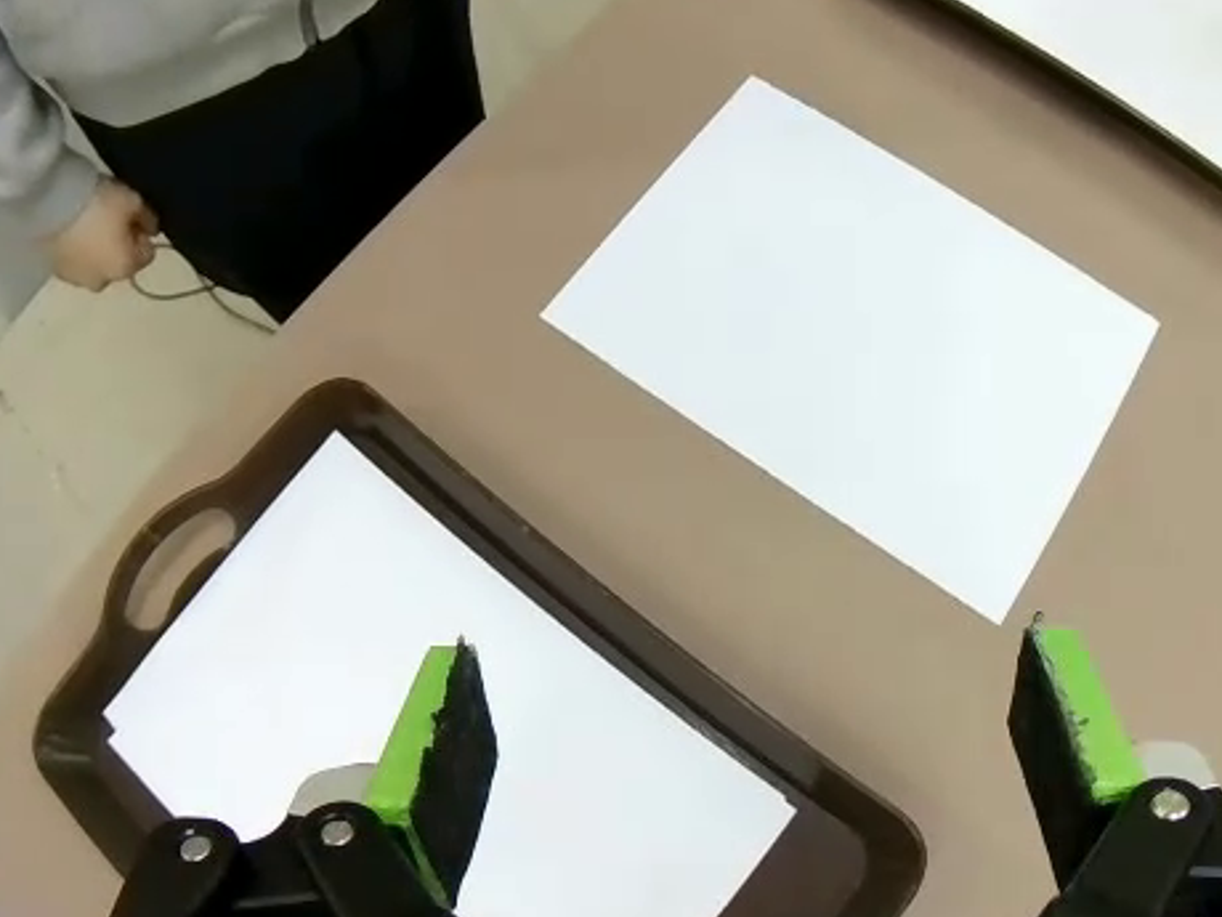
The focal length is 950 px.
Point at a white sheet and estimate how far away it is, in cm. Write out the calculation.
Location: (838, 314)
Edge pixels: (648, 192), (1082, 476)
Span in pixels = sqrt((1082 - 648)**2 + (476 - 192)**2) = 519 px
Actual span ~ 30.0 cm
Distance from the camera = focal length * actual span / span in pixels = 950 * 30.0 / 519 = 54.9 cm
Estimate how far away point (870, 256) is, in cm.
55.1
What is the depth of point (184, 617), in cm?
44.6
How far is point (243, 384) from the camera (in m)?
0.497
